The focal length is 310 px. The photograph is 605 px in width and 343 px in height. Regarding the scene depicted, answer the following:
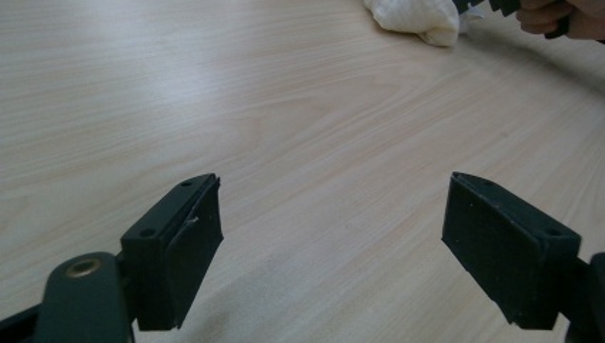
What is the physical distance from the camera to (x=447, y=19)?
31.5 centimetres

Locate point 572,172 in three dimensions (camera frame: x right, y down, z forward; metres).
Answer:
(0.205, 0.001, 0.231)

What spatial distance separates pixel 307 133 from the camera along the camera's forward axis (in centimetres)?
20.6

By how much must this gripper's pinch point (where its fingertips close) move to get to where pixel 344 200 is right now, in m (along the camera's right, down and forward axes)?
(0.014, 0.010, 0.062)

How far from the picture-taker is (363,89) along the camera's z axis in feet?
0.830

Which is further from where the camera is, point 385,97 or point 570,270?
point 385,97

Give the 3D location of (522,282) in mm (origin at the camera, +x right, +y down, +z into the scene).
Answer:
(48, 24, 67)

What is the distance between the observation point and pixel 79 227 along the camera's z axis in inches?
5.39

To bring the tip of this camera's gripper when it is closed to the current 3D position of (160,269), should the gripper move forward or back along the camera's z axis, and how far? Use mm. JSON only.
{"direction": "back", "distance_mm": 48}

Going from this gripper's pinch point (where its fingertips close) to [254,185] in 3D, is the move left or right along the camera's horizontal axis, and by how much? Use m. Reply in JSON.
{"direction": "left", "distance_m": 0.036}

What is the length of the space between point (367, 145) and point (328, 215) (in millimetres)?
66

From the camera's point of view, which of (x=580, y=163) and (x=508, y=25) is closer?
(x=580, y=163)

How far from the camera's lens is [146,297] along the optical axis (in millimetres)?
67

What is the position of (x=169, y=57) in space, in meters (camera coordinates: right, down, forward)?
(-0.100, -0.085, 0.232)

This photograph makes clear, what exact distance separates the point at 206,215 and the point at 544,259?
80mm

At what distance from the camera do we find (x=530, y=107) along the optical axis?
286 millimetres

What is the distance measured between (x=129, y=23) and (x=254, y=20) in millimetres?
110

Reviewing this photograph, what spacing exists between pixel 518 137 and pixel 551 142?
0.102 feet

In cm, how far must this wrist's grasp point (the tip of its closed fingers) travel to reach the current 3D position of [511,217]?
5.7

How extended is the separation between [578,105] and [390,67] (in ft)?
0.657

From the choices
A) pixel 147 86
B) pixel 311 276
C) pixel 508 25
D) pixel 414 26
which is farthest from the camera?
pixel 508 25

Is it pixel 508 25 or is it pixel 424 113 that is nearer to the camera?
pixel 424 113

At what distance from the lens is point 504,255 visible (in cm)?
7.2

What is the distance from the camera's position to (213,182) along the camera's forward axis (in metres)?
0.093

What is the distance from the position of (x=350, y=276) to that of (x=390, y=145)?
10.3 cm

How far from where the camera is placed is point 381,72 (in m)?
0.278

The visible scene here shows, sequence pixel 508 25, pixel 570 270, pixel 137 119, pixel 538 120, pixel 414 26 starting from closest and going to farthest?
pixel 570 270 → pixel 137 119 → pixel 538 120 → pixel 414 26 → pixel 508 25
